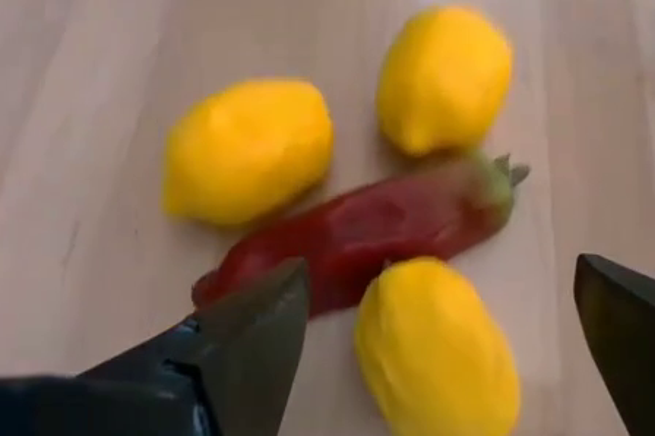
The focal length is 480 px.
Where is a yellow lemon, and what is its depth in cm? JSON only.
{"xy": [432, 347], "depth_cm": 14.3}
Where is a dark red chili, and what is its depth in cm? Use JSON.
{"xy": [429, 211], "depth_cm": 17.6}
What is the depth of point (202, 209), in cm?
16.8
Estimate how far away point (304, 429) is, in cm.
17.7
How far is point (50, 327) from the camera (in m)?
0.183
